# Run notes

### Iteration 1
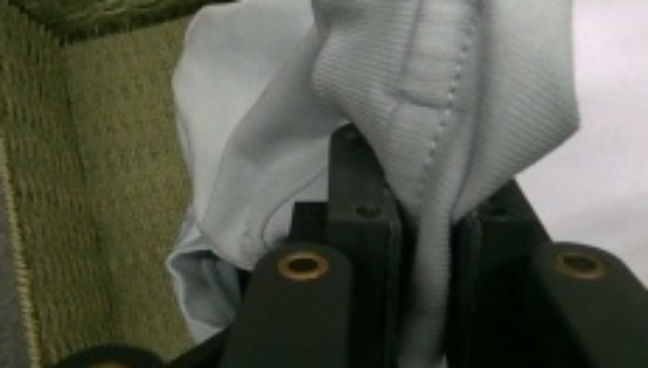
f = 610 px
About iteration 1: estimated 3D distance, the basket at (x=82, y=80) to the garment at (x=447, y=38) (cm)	45.0

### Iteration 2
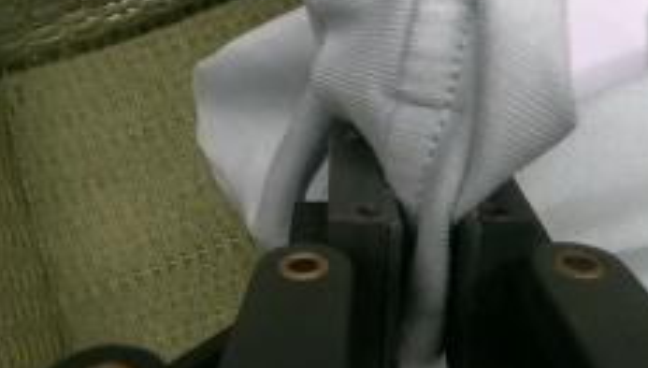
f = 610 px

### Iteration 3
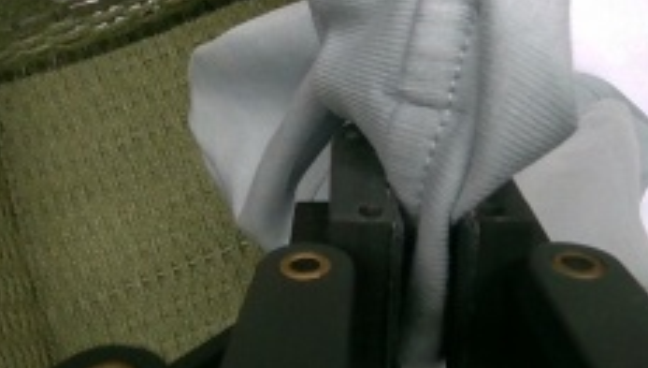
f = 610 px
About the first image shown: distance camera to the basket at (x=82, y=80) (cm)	47.8
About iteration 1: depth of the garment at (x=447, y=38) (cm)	8.2
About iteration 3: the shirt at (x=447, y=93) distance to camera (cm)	8.4
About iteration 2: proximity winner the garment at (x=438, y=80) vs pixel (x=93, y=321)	garment at (x=438, y=80)
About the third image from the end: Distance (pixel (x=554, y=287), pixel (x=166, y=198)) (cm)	42.3
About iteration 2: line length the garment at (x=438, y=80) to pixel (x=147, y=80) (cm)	40.9
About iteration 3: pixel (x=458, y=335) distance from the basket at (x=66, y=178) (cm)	42.1
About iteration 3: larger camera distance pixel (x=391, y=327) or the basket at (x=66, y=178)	basket at (x=66, y=178)
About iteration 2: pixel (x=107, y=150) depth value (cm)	45.7
